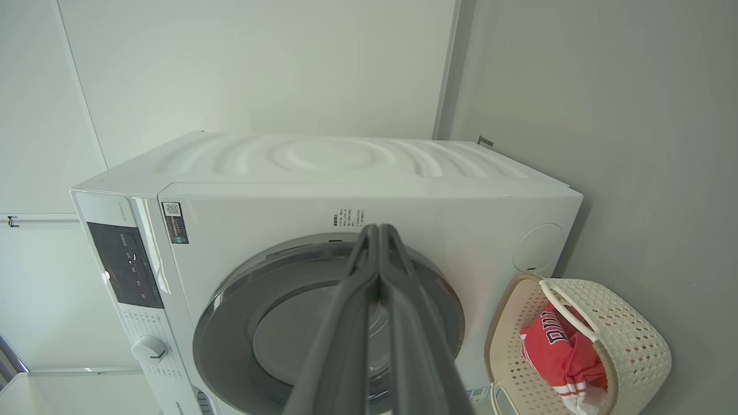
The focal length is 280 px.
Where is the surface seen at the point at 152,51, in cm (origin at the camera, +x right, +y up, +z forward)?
(-49.2, 35.4, 63.9)

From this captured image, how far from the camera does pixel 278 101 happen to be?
0.731 m

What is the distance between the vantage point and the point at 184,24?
628mm

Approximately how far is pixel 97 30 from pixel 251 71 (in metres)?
0.349

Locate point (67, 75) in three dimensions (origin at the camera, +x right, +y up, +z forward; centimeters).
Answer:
(-70.5, 30.4, 63.6)

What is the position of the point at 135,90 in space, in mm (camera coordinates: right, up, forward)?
(-554, 273, 669)

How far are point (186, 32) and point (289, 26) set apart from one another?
23.3 cm

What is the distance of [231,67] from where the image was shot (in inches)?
26.76

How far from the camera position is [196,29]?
63.7 centimetres

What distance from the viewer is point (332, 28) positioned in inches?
27.24

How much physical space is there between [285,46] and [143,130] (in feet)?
1.360

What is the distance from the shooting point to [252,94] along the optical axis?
71.0 centimetres

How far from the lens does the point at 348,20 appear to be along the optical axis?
69.3cm

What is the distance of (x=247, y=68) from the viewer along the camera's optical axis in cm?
68.8

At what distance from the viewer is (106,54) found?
0.635 metres
